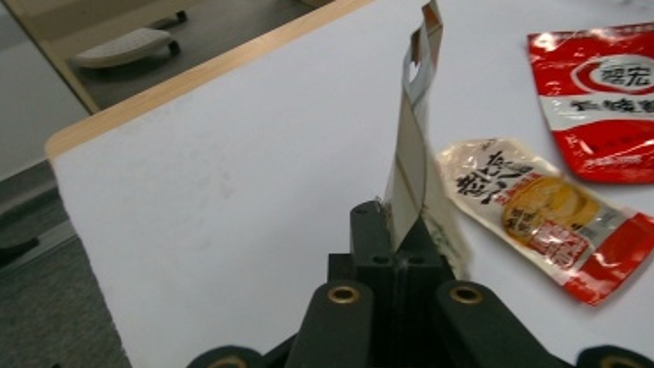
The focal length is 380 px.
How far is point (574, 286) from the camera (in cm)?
23.7
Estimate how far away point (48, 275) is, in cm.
108.1
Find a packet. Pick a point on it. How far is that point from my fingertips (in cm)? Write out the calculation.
Where the fingertips would meet: at (376, 236), depth ≈ 11.4 cm
Packet: at (588, 240), depth ≈ 24.3 cm
Ahead = object depth - fingertip depth = 24.3 - 11.4 = 12.9 cm
Right of the fingertips ≈ 14.7 cm
Down from the fingertips ≈ 1.1 cm
Total distance = sqrt(ahead^2 + right^2 + down^2) = sqrt(12.9^2 + 14.7^2 + 1.1^2) = 19.6 cm
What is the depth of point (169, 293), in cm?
28.0
